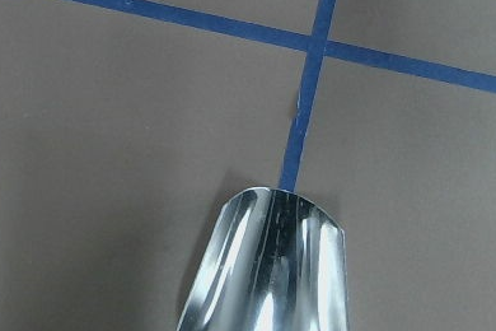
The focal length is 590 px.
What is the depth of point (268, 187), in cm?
34.7
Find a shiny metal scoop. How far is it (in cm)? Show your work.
Position in the image: (265, 320)
Opposite edges: (192, 290), (345, 290)
Span in the image = 345 - 192 = 153 px
True span: about 8.6 cm
Depth = focal length * true span / span in the image = 590 * 8.6 / 153 = 33.2 cm
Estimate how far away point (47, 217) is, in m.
0.352
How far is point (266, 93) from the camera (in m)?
0.354
